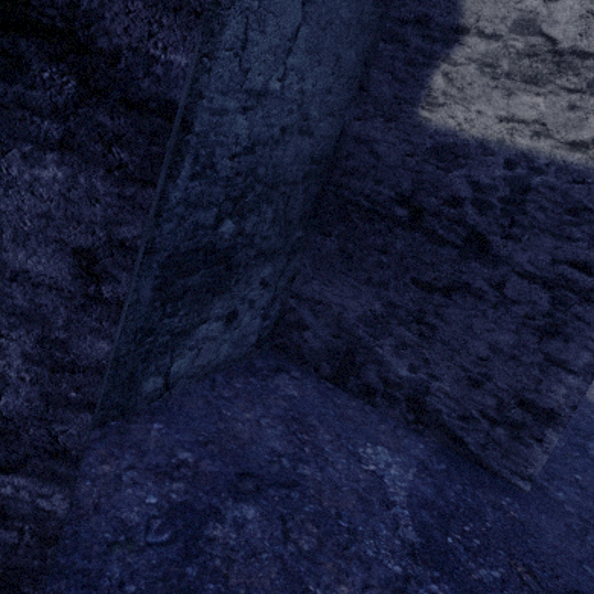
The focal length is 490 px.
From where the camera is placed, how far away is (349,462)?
3.78m

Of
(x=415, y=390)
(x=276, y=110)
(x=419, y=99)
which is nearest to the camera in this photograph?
(x=276, y=110)

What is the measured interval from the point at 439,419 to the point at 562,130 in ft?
8.26

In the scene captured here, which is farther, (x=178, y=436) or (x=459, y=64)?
(x=459, y=64)

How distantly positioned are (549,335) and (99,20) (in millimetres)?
4027

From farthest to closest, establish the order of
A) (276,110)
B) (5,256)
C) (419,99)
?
1. (419,99)
2. (276,110)
3. (5,256)

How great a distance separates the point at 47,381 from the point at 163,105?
845 mm

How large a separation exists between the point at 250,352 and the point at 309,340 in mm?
624

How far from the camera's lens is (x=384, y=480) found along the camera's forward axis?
12.3ft

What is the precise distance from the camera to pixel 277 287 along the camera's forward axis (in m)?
4.61

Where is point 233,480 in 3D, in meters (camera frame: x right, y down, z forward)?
(-0.41, 1.13, 3.08)

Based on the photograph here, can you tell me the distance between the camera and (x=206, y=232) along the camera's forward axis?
10.2 feet

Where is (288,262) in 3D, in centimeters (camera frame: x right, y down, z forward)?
(-11, -33, 458)

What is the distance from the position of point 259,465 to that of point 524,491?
7.78 feet

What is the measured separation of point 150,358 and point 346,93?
2.71 metres

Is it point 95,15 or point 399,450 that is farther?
point 399,450

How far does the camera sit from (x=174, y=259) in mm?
2928

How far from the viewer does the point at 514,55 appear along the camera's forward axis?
3939mm

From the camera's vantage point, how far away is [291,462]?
349cm

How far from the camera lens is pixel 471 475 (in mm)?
4314

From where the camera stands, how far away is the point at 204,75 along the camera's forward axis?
95.8 inches

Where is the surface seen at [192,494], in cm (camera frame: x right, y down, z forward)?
(-62, 113, 282)

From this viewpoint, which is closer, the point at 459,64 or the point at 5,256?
the point at 5,256
